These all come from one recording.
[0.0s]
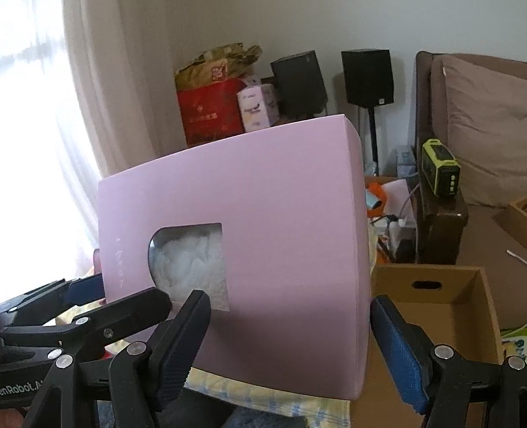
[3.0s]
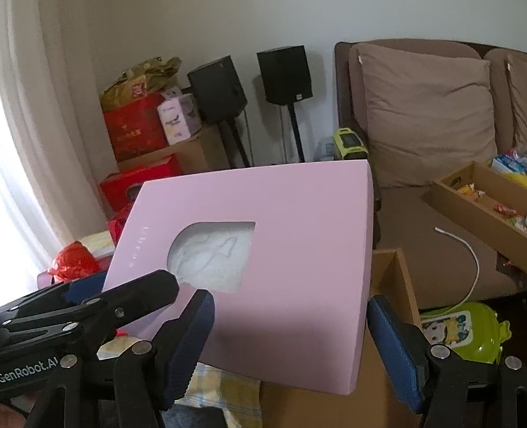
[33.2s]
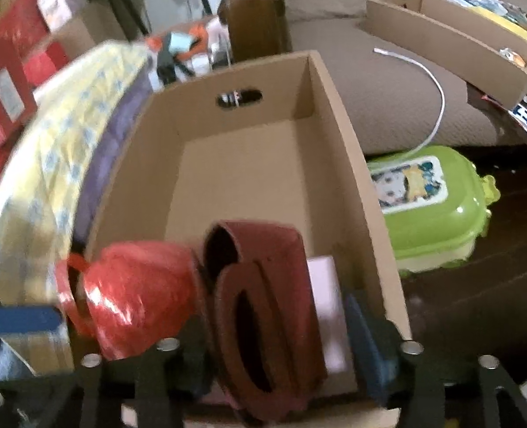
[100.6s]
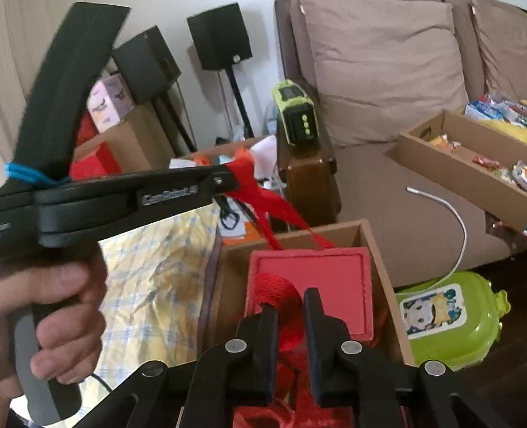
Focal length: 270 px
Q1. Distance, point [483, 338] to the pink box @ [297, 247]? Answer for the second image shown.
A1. Looks like 60.7cm.

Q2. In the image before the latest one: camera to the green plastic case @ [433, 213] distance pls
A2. 35.4cm or so.

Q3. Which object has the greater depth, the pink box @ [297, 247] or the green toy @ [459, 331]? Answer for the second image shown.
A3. The green toy is farther.

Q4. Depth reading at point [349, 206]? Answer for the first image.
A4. Roughly 8.3cm from the viewpoint.

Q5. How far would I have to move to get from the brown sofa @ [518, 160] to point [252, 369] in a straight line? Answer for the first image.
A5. It comes to 98.2cm.

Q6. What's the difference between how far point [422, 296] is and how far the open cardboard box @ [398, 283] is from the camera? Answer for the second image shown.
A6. Point [422, 296] is 8.1cm farther back.

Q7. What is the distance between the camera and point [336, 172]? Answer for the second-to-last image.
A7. I'd estimate 27.1cm.

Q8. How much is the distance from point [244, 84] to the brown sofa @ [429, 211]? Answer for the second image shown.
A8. The distance is about 91.6cm.

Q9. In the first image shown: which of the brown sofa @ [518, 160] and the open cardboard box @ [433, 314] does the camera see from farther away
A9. Probably the brown sofa.

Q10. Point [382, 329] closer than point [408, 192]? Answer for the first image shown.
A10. Yes

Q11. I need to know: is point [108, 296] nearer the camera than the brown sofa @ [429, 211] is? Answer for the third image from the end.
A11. Yes

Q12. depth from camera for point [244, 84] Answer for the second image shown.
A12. Roughly 112.3cm.

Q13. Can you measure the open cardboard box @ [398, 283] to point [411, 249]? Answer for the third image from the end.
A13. Straight line: 17.2cm.

